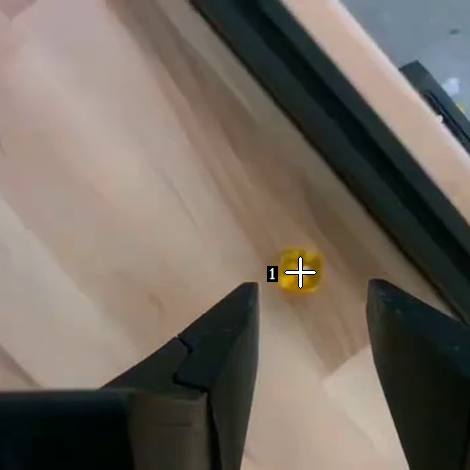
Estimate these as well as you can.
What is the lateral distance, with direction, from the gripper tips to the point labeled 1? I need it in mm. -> left: 4
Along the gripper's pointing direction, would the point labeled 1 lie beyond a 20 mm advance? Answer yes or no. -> Yes
